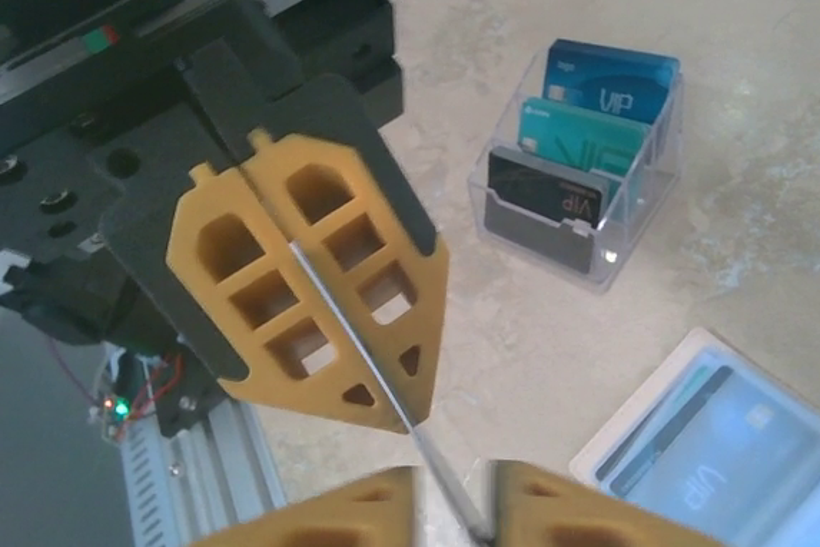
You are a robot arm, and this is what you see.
1. The blue credit card at (608, 80) — how wide is it in reality? (Unit: centimeters) Return JSON.
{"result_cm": 3.6}
